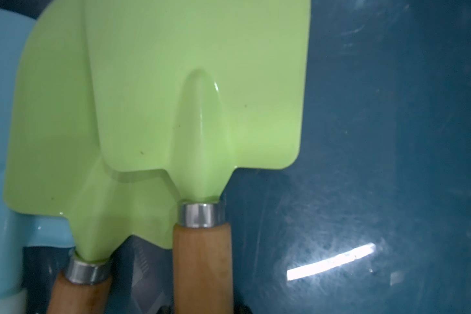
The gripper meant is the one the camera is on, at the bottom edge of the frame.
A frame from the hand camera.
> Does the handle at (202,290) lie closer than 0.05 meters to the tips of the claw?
yes
